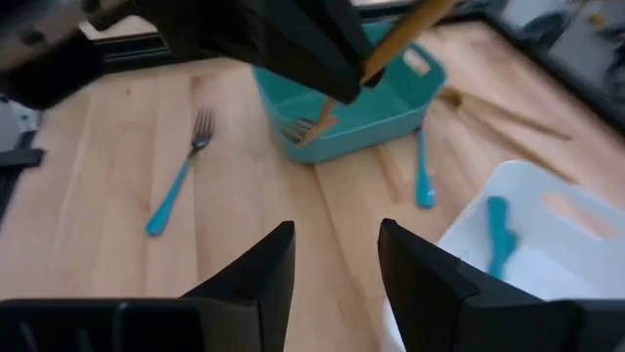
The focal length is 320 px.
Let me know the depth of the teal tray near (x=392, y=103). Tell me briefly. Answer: The camera is 434 millimetres from the teal tray near (x=392, y=103).
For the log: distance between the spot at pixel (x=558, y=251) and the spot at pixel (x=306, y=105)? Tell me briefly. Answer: Just about 319 millimetres.
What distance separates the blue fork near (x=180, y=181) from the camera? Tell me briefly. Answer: That's 355 millimetres.
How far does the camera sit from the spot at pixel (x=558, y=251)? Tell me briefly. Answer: About 283 millimetres from the camera.
